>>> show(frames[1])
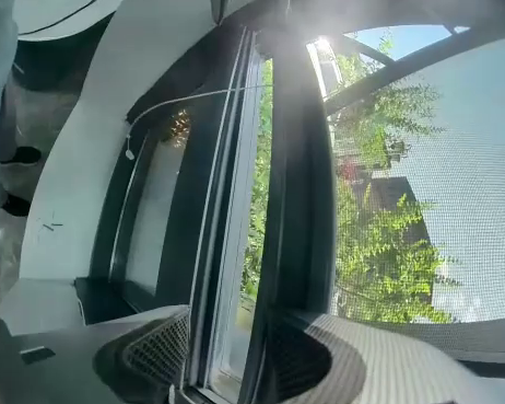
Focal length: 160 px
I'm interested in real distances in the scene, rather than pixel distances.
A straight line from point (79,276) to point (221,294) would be 71.3 cm long.
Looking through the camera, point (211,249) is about 14.8 cm away.
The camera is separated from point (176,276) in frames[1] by 16.6 cm.
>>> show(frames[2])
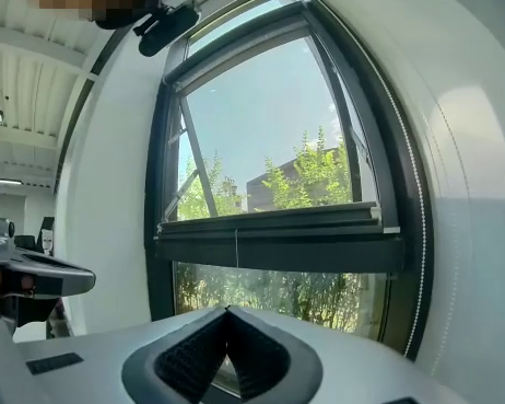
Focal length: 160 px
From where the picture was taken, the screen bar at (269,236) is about 36.9 cm away.
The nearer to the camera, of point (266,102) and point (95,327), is point (95,327).
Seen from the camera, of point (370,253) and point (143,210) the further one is point (143,210).
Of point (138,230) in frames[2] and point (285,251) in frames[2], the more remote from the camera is point (138,230) in frames[2].
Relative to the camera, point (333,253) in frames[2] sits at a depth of 30.8 cm.
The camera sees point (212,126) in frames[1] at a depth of 20.3 cm.
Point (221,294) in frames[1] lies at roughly 14.1 cm from the camera.
